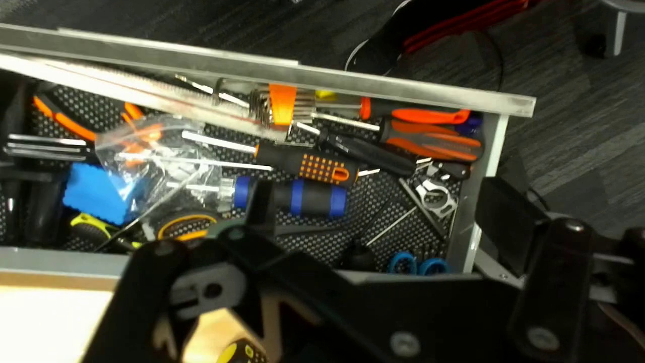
Is the blue loop handles at [435, 261] nearer than 0.21 m to the camera or not? Write 1 for yes and 0 for no. -> 0
What is the distance between the camera and pixel [84, 58] in metres? Reply in plain English. -> Looks like 0.335 m.
Of pixel [340, 38] and the orange-dotted screwdriver at [307, 164], is the latter farther from the camera? Write 1 for yes and 0 for no. -> 0
Check: pixel [246, 198] nearer than 0.8 m to camera? Write 1 for yes and 0 for no. -> 1
What is the distance between the camera and the drawer at [403, 89] in metres? Reply in plain English. -> I'd estimate 0.345 m.
Of pixel [357, 297] and pixel [73, 148], which sits deeper in the scene? Reply in plain English. -> Pixel [73, 148], it's more distant.
